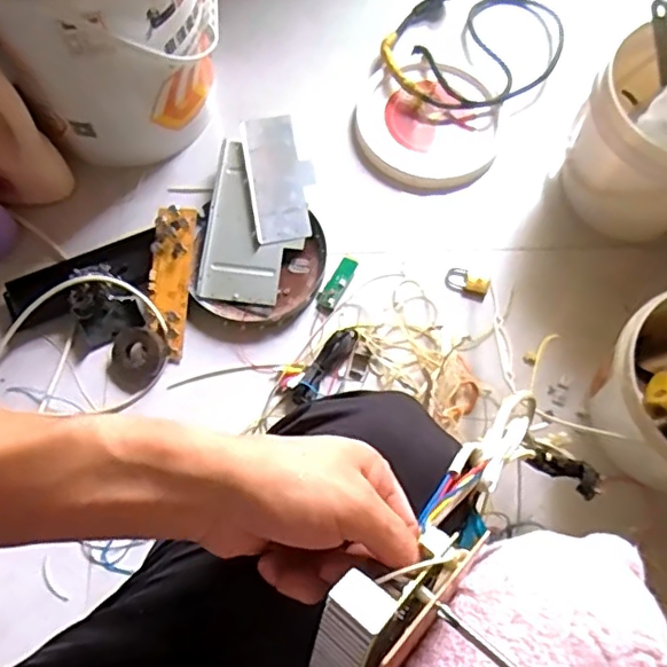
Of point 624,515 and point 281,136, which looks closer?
point 624,515

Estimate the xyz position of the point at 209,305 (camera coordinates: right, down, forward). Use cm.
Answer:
(-16.9, -3.8, 87.9)

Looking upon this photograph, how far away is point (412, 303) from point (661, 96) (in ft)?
1.249

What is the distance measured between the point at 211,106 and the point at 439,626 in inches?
31.85

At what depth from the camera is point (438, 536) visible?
12.97 inches

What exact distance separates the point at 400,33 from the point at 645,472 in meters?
0.750

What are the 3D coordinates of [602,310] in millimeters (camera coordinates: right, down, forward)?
(377, -33, 907)

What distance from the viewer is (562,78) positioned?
1.066m

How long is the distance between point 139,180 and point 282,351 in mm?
344

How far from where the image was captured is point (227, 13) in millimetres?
1019

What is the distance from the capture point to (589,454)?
801 millimetres

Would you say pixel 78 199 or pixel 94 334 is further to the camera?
pixel 78 199

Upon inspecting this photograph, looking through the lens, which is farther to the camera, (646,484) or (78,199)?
(78,199)

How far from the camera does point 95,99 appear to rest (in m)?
0.828

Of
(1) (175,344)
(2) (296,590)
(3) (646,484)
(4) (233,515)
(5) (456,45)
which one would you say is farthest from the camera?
(5) (456,45)

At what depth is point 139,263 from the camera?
0.891 metres

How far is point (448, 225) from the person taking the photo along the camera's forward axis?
0.936 metres

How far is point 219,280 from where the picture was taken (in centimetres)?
88.7

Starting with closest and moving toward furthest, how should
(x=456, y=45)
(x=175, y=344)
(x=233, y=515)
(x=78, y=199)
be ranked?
1. (x=233, y=515)
2. (x=175, y=344)
3. (x=78, y=199)
4. (x=456, y=45)

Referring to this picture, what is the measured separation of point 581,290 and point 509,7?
1.653ft

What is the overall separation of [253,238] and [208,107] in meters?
0.227

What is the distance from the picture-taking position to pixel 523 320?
0.877 meters

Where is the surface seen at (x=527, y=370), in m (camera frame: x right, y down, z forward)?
(0.256, 0.049, 0.852)
